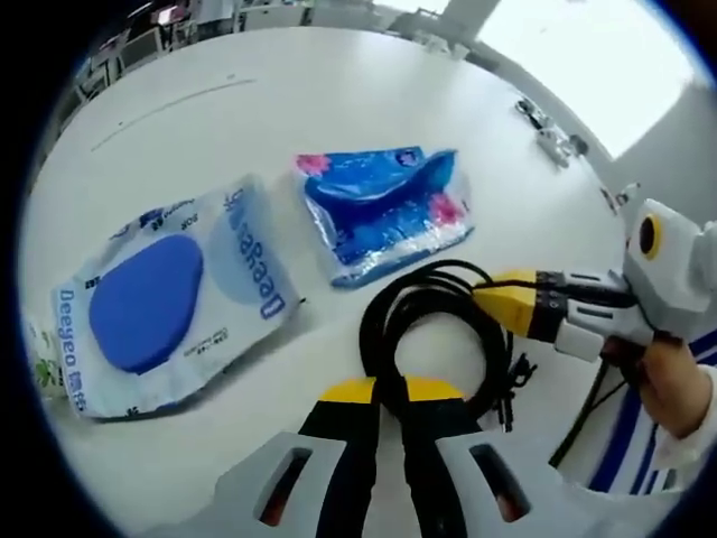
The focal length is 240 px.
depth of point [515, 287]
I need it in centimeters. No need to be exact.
Approx. 13 cm
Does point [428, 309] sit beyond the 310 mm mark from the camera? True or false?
False
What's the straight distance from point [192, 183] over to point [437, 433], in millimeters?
Approx. 220 mm
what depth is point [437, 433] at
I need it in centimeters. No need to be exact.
Approx. 6 cm
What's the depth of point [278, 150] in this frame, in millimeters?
Approx. 169 mm
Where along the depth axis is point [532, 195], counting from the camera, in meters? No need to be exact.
Approx. 0.28 m
